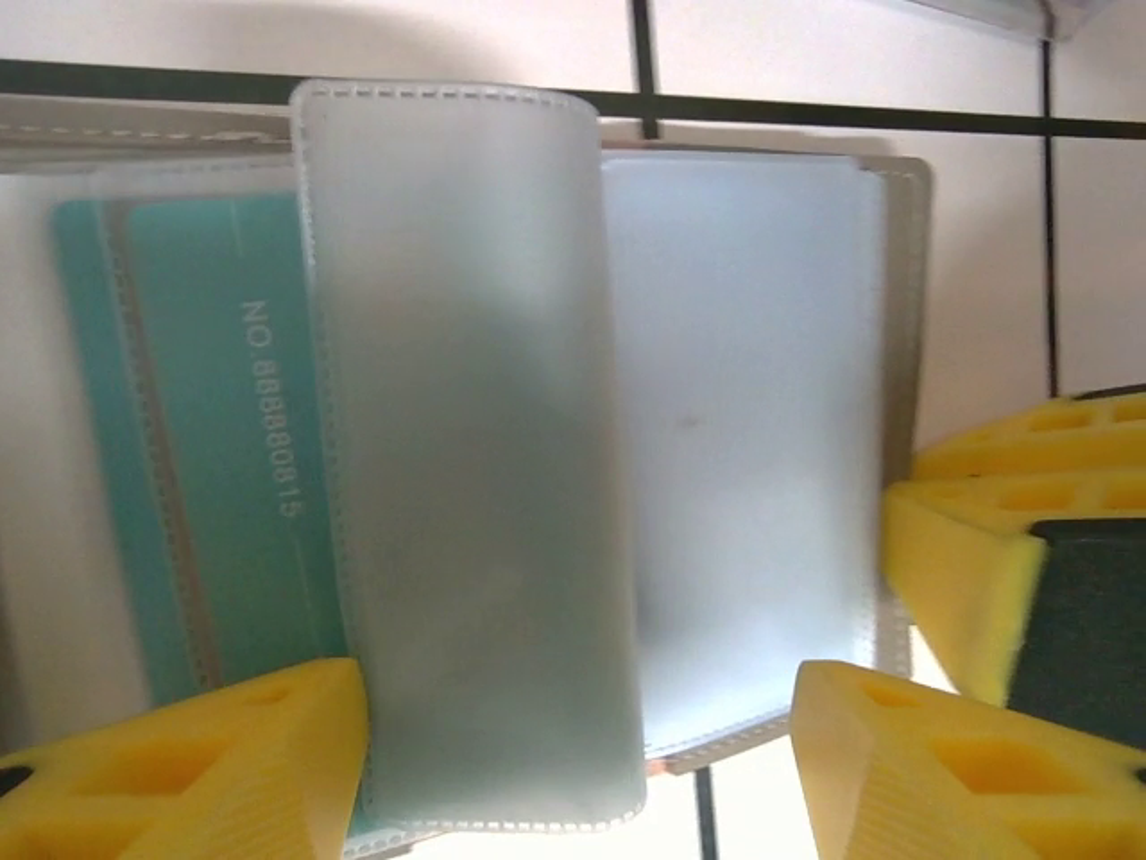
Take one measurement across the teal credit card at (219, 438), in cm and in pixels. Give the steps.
Physical span ≈ 2.6 cm
Endpoints: (101, 455), (317, 424)
Span in pixels = √((317 − 101)² + (455 − 424)²) = 218 px
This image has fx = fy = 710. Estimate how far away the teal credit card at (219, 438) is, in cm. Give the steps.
Depth = focal length × physical span / span in pixels = 710 × 2.6 / 218 = 8.5 cm
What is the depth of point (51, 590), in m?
0.09
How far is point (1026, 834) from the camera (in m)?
0.06
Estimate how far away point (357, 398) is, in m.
0.08
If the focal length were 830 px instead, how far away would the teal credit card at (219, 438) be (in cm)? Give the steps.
Depth = focal length × physical span / span in pixels = 830 × 2.6 / 218 = 9.9 cm
